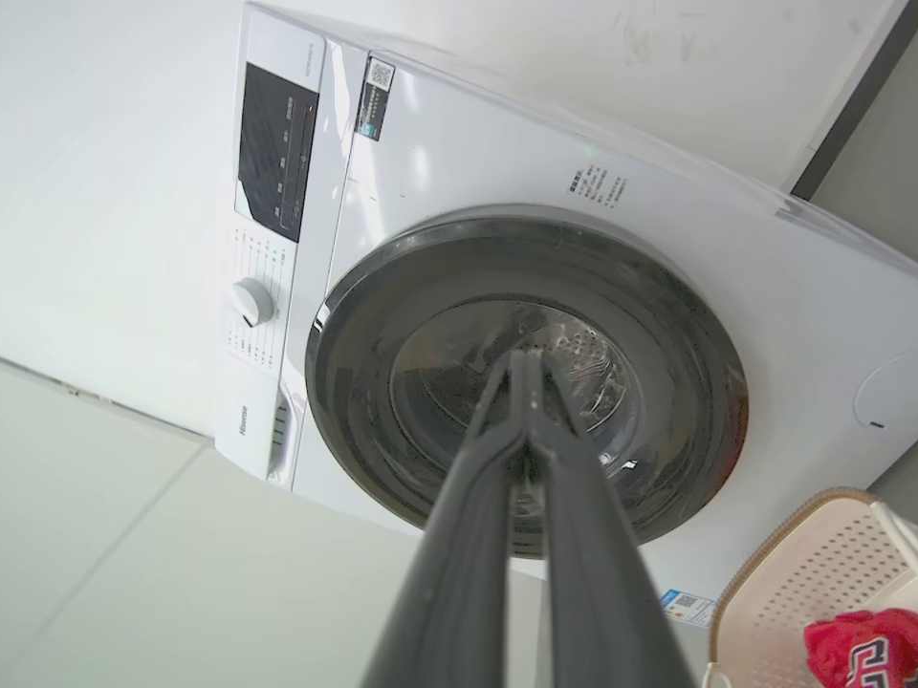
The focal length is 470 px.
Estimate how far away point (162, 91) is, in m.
0.96
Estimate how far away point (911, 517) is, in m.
0.55
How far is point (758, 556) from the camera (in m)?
0.56
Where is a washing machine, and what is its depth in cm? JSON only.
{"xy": [465, 223], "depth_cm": 40.6}
